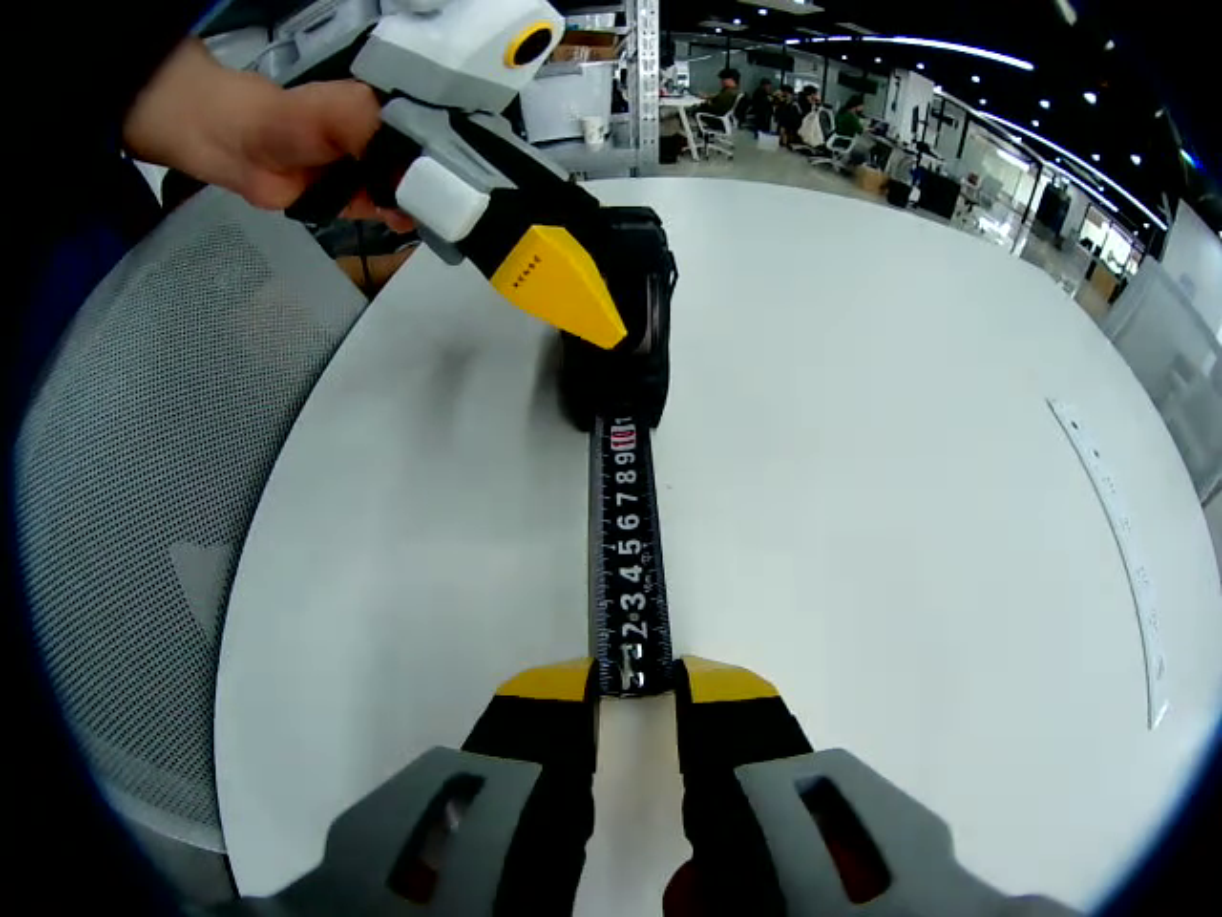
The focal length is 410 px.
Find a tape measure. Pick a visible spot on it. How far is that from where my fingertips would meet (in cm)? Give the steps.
Where the fingertips would meet: pixel (639, 654), depth ≈ 12.5 cm
Tape measure: pixel (631, 616), depth ≈ 11.7 cm
Forward = object depth − fingertip depth = 11.7 − 12.5 = -0.8 cm
Right of the fingertips ≈ -0.3 cm
Down from the fingertips ≈ -1.7 cm
Straight-line distance = √(forward² + right² + down²) = √((-0.8)² + (-0.3)² + (-1.7)²) = 1.9 cm
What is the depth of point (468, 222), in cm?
10.6
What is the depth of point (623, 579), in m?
0.124
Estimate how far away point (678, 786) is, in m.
0.099
